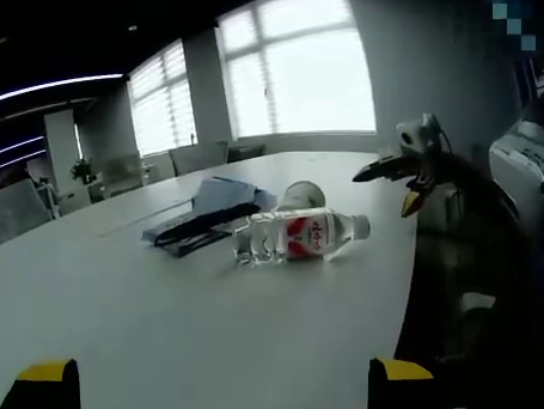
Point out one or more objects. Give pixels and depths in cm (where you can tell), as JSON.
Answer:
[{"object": "table", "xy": [175, 336], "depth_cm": 18.2}, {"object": "water bottle", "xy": [300, 236]}]

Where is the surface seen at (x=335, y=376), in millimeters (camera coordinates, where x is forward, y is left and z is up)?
(140, -48, -113)

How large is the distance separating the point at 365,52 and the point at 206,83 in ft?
7.869

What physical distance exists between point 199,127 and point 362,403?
13.490ft

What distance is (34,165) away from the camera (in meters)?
4.437

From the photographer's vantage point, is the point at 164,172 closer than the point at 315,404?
No

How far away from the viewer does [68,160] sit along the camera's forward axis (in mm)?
4581

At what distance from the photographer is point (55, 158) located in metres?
4.267

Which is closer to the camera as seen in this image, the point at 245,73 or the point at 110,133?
the point at 245,73

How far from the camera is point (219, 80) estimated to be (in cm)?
327.0

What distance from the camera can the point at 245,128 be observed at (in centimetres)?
336.7

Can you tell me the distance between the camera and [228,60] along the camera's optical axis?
3.141 meters

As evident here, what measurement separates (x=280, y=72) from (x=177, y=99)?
2146 millimetres

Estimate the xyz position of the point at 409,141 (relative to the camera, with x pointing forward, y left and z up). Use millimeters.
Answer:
(416, -261, 125)

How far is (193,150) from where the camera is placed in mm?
2160

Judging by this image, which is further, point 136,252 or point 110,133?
point 110,133

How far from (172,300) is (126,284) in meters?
0.087

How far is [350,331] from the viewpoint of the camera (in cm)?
18.0
